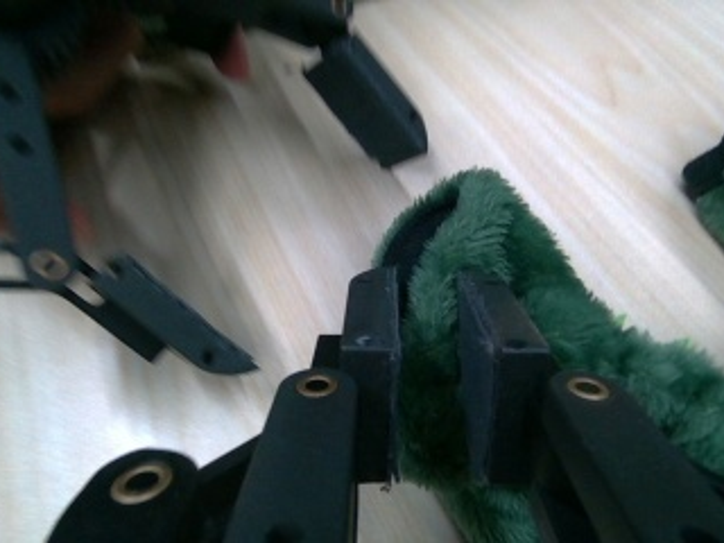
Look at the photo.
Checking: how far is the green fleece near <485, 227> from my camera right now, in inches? 3.4 inches.
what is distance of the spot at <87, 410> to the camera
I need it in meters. 0.131 meters.
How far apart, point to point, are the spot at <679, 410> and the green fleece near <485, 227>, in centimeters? 4.3 centimeters.
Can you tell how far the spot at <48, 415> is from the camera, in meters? 0.131 meters.
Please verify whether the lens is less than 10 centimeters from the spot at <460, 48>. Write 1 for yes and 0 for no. 0
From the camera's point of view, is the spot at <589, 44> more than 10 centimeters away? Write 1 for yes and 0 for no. 1
